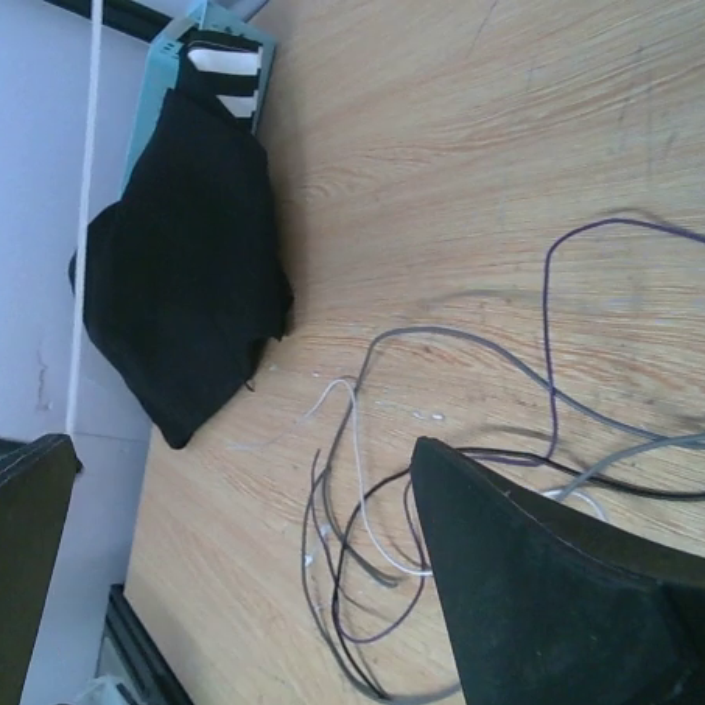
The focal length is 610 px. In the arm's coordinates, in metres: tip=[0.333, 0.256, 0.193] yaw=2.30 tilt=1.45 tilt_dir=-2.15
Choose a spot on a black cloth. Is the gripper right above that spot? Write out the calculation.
Black cloth: at (189, 291)
Where the gripper would land: (694, 508)
Offset right in the image ≈ -0.331 m
Offset up in the image ≈ 0.248 m
Image right, in the arm's axes = (cos(yaw), sin(yaw)) = (cos(2.30), sin(2.30)) = (-0.666, 0.746)
Image up, in the arm's axes = (-sin(yaw), cos(yaw)) = (-0.746, -0.666)
Move = offset right * image right + offset up * image up = -0.331 * (-0.666, 0.746) + 0.248 * (-0.746, -0.666) = (0.035, -0.412) m
Target = tip + move = (0.333, 0.256) + (0.035, -0.412) = (0.368, -0.156) m
Distance to move = sqrt(0.035^2 + (-0.412)^2) = 0.413 m
Lined up (within 0.02 m)? 0.413 >= 0.02, so no
